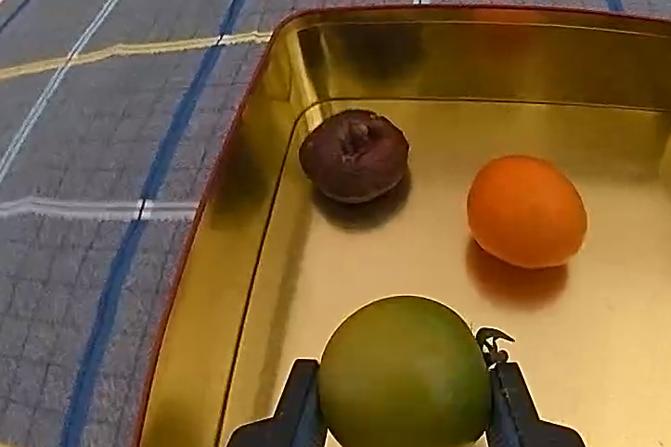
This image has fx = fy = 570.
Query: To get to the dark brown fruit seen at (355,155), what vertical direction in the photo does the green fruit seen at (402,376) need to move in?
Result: up
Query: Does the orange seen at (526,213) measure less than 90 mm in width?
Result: Yes
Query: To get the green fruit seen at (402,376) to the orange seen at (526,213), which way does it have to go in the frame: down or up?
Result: up
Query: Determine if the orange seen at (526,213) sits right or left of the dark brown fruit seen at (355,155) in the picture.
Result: right
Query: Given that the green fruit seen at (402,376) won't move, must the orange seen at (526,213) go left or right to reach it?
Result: left
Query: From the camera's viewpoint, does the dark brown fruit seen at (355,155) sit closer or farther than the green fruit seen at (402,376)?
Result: farther
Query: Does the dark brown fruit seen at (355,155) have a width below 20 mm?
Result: No
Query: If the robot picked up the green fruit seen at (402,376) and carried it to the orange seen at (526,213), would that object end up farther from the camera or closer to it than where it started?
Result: farther
